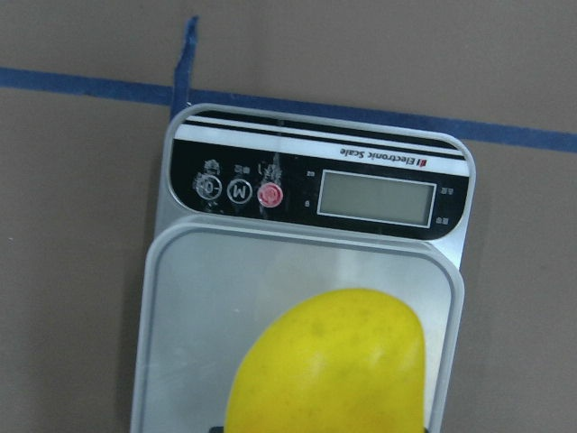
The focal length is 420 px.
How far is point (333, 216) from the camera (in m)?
0.201
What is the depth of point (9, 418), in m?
0.233
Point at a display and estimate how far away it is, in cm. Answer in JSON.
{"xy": [353, 196], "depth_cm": 20.0}
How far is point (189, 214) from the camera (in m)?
0.200
